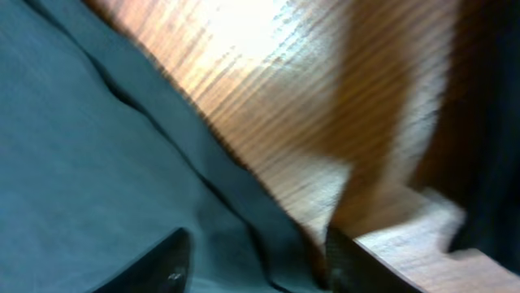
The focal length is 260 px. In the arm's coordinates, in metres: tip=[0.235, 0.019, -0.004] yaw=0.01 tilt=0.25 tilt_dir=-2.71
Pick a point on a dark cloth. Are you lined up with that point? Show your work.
Dark cloth: pixel (119, 172)
Going straight down, the gripper lands at: (261, 227)
Gap right in the picture ≈ -0.059 m
Gap up in the picture ≈ 0.016 m
Picture right, in the arm's axes = (cos(yaw), sin(yaw)) = (cos(0.01), sin(0.01)) = (1.000, 0.010)
Picture up, in the arm's axes = (-sin(yaw), cos(yaw)) = (-0.010, 1.000)
Move = gap right × picture right + gap up × picture up = -0.059 × (1.000, 0.010) + 0.016 × (-0.010, 1.000) = (-0.059, 0.015) m
Target = tip + move = (0.235, 0.019) + (-0.059, 0.015) = (0.176, 0.034) m
Distance to move = √((-0.059)² + 0.015²) = 0.061 m
Lined up (within 0.02 m)? 0.061 ≥ 0.02, so no
